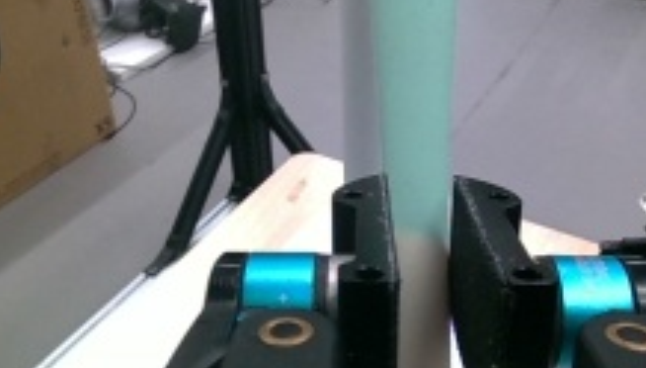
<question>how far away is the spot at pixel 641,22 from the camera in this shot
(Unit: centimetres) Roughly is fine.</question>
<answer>roughly 265 cm</answer>
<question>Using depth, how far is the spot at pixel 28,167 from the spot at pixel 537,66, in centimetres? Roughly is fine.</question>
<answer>roughly 171 cm</answer>
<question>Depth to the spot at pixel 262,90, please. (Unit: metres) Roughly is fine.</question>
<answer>roughly 1.52 m</answer>
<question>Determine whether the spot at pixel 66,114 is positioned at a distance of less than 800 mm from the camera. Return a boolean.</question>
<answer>false</answer>
